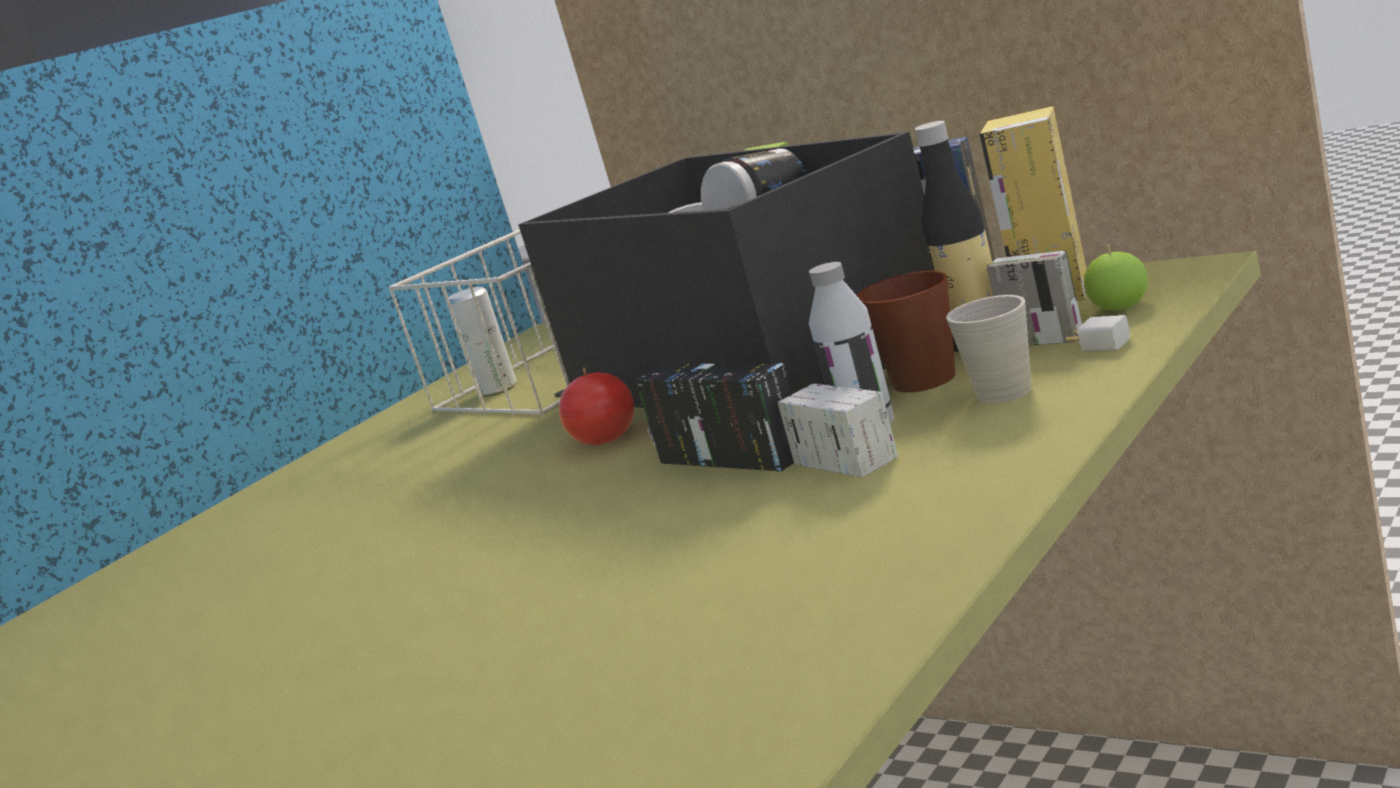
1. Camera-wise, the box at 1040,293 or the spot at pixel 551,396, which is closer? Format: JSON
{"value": "box at 1040,293"}
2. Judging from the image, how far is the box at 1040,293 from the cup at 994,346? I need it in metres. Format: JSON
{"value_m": 0.15}
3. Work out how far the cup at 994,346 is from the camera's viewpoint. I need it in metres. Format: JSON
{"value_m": 1.26}
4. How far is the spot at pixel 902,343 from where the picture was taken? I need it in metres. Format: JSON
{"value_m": 1.36}
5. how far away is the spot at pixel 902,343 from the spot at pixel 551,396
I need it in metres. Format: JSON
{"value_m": 0.54}
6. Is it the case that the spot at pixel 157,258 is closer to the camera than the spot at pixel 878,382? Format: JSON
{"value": false}
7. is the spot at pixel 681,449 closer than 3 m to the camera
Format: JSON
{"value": true}
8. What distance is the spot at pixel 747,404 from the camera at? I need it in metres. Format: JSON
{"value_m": 1.27}
